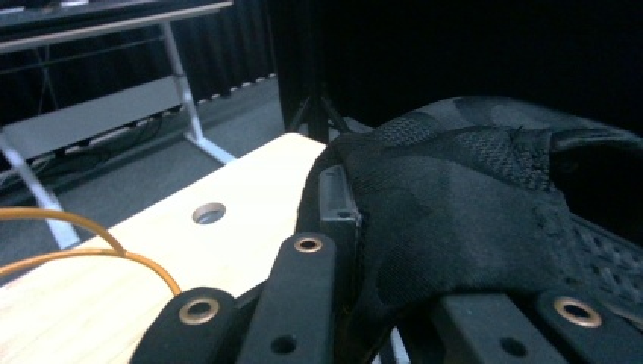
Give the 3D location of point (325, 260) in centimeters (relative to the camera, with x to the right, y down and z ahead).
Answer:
(0.1, 1.6, 6.9)

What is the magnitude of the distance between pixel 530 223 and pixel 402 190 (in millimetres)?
29

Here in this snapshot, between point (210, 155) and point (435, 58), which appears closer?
point (435, 58)

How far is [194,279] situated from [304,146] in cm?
32.2

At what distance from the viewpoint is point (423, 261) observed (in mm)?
68

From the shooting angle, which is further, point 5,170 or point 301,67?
point 5,170

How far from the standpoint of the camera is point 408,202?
0.259 ft

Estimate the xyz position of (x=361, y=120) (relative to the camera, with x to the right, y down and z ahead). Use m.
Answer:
(0.197, -0.306, 1.630)

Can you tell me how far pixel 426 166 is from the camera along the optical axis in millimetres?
83

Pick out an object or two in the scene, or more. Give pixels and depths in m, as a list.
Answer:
- black fabric (455, 211): 0.073 m

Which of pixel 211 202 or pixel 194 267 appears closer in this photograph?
pixel 194 267

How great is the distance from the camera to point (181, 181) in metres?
1.601

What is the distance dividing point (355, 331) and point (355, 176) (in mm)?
40

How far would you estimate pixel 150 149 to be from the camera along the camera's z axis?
1.853 metres

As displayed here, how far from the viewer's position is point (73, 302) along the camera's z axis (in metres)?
0.374

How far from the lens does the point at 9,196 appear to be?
152.6 cm

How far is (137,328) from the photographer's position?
0.345 metres

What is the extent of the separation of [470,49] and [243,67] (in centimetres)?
175.4
